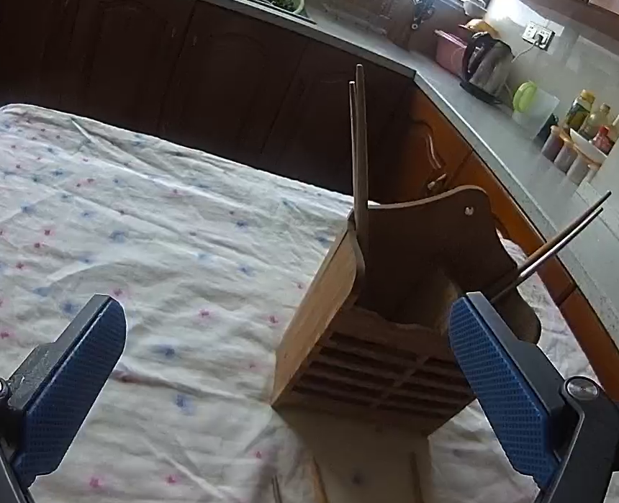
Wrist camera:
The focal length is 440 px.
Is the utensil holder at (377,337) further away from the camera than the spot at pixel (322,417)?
No
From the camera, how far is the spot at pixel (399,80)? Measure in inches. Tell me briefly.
The distance between the lens and the spot at pixel (399,80) is 51.2in.
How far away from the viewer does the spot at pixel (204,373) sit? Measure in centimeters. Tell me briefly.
Measured from the camera, the spot at pixel (204,373) is 30.7cm away.
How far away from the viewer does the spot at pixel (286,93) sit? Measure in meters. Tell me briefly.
The distance from the camera to the spot at pixel (286,93) is 1.306m.
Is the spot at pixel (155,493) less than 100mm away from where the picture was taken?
No
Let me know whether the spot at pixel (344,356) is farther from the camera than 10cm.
Yes
